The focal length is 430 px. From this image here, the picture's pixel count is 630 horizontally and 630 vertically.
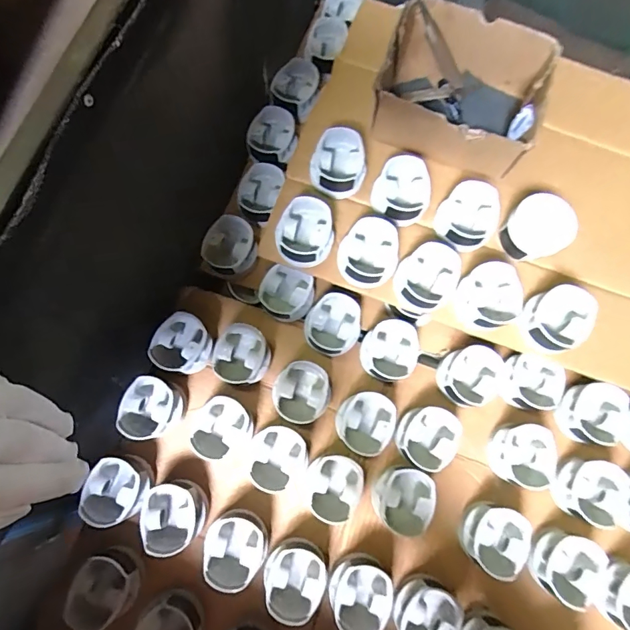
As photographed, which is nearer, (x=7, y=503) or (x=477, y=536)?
(x=7, y=503)

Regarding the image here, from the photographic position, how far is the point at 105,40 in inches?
11.58

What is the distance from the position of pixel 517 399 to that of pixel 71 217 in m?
0.542

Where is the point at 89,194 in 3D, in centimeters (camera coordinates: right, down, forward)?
(-18.5, -9.8, 35.1)

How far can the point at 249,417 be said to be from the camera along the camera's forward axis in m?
0.556

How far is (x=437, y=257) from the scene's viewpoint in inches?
21.28

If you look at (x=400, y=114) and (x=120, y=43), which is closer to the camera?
(x=120, y=43)

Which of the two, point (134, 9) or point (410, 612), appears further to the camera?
point (410, 612)

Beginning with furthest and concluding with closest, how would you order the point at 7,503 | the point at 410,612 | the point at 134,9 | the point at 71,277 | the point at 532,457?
the point at 532,457
the point at 410,612
the point at 71,277
the point at 134,9
the point at 7,503

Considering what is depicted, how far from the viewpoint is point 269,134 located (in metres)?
0.648

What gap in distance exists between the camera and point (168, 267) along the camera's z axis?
51.4cm

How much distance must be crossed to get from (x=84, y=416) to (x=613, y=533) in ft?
2.207

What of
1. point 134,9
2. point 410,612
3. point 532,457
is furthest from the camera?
point 532,457

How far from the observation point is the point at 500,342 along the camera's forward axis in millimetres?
557

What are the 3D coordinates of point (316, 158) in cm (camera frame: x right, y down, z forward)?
(0.1, -20.7, 56.9)

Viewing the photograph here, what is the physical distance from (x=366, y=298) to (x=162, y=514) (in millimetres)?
382

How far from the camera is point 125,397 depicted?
534 mm

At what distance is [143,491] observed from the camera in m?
0.521

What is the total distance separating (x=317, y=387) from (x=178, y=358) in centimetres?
18.7

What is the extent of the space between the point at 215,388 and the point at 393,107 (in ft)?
1.435

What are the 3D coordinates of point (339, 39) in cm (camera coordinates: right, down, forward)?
(3.9, -43.9, 68.2)

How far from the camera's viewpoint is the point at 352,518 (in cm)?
54.3

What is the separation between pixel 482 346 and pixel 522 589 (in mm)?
309
